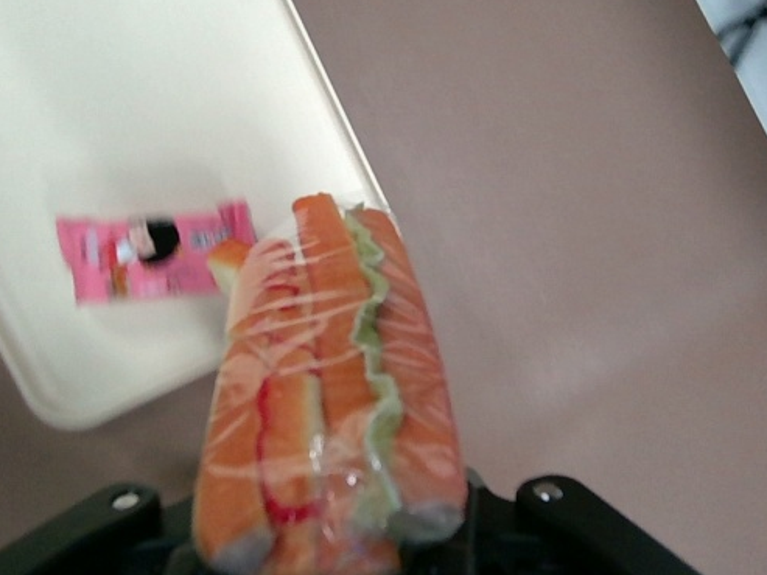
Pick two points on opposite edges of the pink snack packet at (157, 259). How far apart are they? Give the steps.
True size: about 4.8 cm
Opposite edges: (154, 216), (161, 295)
Apparent size = sqrt((161 - 154)^2 + (295 - 216)^2) = 79 px
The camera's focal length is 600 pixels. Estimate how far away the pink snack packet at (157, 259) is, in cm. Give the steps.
Depth = focal length * true size / apparent size = 600 * 4.8 / 79 = 36.5 cm
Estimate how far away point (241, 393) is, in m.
0.106
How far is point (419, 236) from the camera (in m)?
0.409
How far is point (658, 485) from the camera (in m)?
0.433
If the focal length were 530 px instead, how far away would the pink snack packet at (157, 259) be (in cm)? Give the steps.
Depth = focal length * true size / apparent size = 530 * 4.8 / 79 = 32.2 cm
